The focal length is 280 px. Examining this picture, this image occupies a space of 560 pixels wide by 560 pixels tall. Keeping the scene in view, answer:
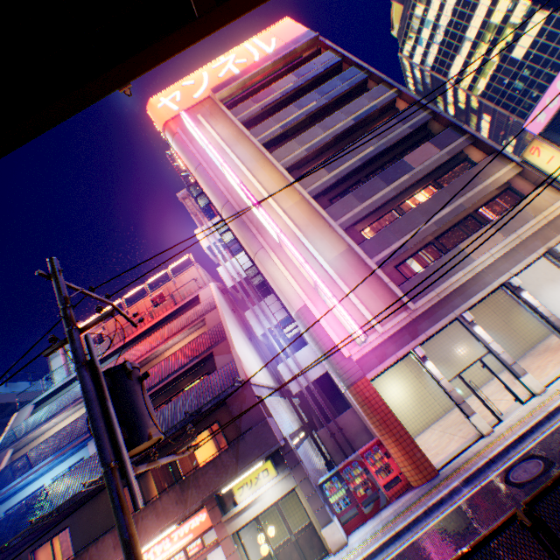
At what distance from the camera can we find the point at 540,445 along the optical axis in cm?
898

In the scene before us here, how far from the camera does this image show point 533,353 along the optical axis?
1739 cm

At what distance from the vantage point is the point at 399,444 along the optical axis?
468 inches

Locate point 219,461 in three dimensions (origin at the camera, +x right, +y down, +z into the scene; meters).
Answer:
(-2.62, 7.84, 12.09)

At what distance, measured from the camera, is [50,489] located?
13.8 meters

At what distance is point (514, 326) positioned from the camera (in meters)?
19.5

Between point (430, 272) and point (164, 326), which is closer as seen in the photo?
point (430, 272)

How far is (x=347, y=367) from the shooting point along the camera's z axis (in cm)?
1341

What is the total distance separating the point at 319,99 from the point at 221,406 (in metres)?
21.8

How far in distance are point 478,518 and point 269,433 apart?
7370 mm

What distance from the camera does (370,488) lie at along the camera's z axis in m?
12.0

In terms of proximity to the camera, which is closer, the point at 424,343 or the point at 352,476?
the point at 352,476

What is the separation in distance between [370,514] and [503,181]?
17.9 m

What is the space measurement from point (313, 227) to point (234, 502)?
564 inches

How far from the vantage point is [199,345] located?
17078 mm

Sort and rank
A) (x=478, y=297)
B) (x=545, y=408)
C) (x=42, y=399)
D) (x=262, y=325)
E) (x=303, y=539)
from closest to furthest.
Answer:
(x=545, y=408)
(x=303, y=539)
(x=478, y=297)
(x=262, y=325)
(x=42, y=399)

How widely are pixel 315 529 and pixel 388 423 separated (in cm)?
523

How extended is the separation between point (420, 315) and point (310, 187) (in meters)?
9.97

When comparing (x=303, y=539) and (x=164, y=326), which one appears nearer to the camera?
(x=303, y=539)

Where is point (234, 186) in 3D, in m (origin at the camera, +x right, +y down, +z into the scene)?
(-2.97, -6.14, 18.44)

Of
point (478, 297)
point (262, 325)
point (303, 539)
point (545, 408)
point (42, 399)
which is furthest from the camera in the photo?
point (42, 399)

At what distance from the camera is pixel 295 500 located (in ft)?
47.1

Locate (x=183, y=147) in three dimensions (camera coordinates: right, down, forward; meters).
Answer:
(-7.58, -10.39, 21.94)
